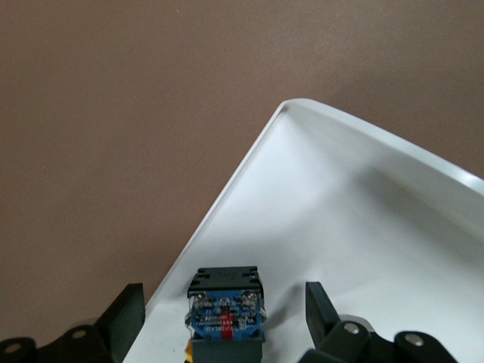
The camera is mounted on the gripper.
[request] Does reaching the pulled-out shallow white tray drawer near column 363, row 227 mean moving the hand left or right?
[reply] Right
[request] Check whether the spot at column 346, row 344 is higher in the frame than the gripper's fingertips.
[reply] No
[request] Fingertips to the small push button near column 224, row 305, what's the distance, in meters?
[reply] 0.029 meters
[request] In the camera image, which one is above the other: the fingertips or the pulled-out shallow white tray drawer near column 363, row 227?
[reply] The pulled-out shallow white tray drawer near column 363, row 227
